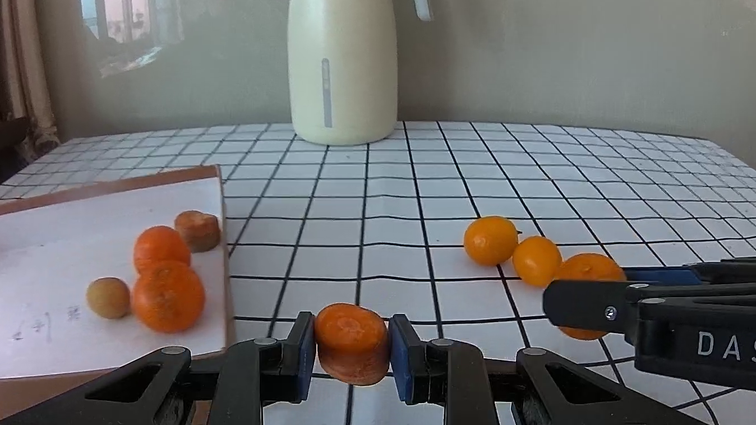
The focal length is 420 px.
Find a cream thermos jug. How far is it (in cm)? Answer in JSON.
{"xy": [342, 34], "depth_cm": 42.2}
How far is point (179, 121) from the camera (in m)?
0.621
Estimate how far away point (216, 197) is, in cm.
32.1
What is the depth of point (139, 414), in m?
0.064
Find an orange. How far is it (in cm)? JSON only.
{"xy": [492, 236], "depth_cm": 25.8}
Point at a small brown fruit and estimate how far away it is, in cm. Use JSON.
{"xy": [105, 295], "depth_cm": 21.3}
